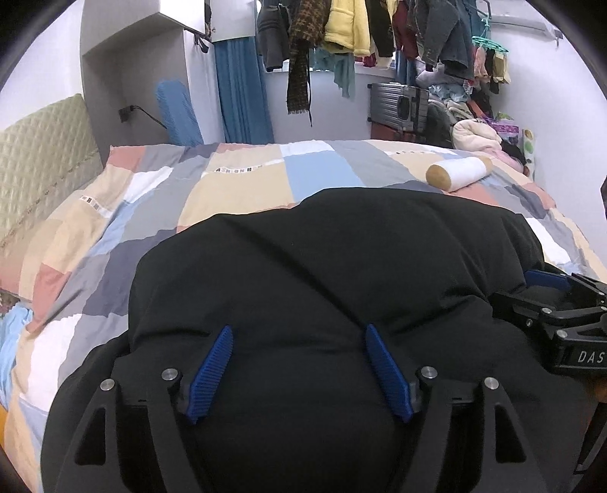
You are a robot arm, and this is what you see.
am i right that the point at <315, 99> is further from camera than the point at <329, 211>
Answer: yes
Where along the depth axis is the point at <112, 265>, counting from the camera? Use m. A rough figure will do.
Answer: 0.33m
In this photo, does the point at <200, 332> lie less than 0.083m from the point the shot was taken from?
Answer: no
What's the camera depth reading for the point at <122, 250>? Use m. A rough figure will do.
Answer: 0.36m
